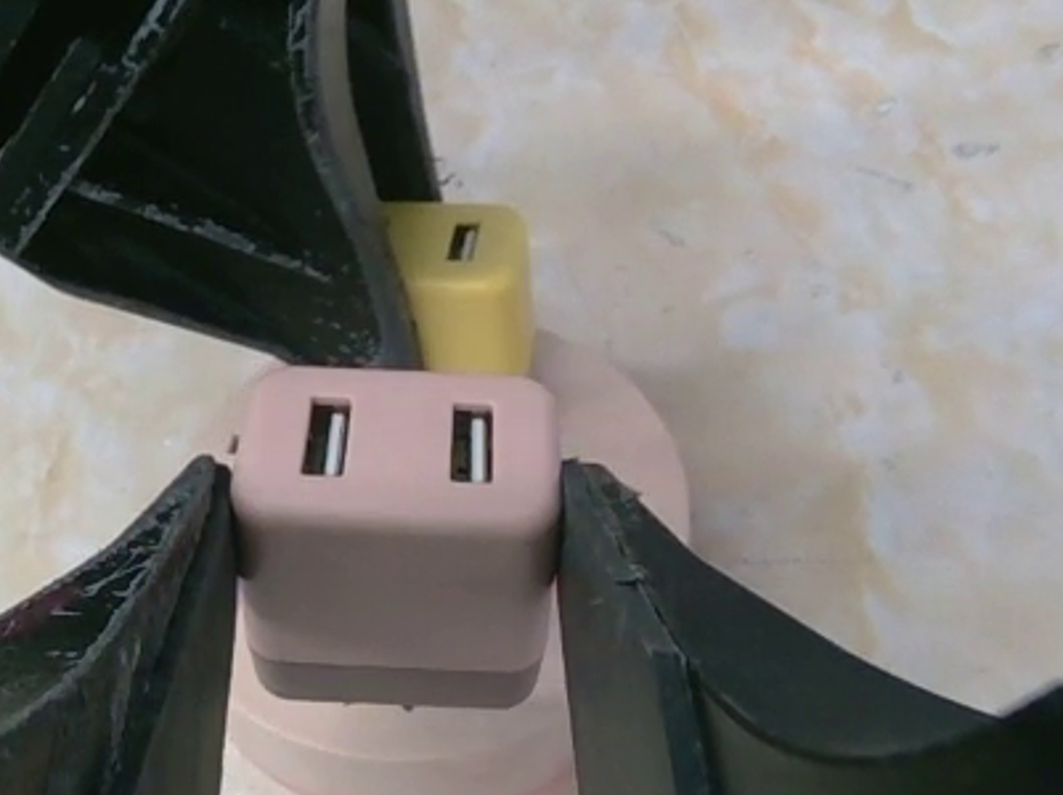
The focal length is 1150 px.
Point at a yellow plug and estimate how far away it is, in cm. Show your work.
Pixel: (457, 242)
Endpoints: (409, 293), (531, 285)
Span in pixels = sqrt((531 - 409)**2 + (293 - 285)**2) = 122 px
Physical span ~ 2.3 cm
Depth = focal length * physical span / span in pixels = 1150 * 2.3 / 122 = 21.7 cm
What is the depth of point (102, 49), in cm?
15.9
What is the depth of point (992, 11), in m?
0.312
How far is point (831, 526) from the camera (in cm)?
26.1
